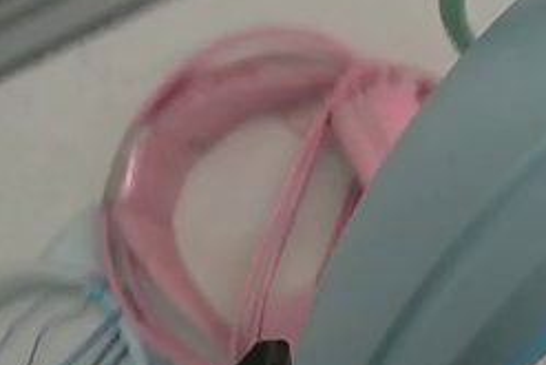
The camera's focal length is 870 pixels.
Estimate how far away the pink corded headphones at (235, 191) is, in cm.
43.0
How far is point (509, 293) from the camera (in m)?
0.075
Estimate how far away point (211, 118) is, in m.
0.451
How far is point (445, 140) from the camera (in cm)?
8.6
